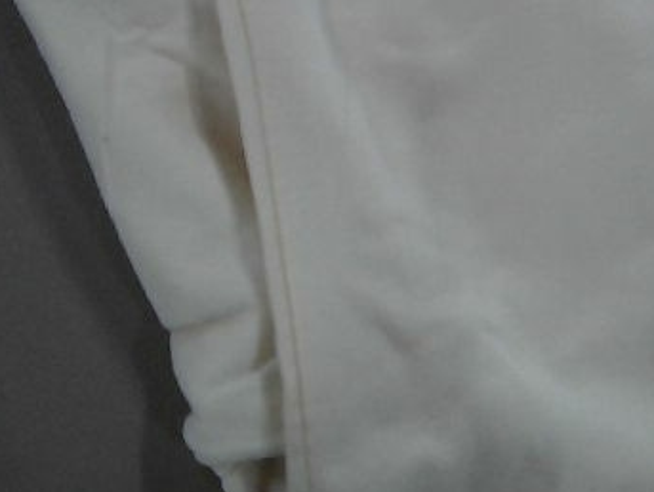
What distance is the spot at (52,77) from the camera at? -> 17.0 cm
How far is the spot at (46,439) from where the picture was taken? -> 16.2 cm
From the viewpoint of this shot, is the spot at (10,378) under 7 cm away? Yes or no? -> no
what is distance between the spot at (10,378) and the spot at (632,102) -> 12.9 cm
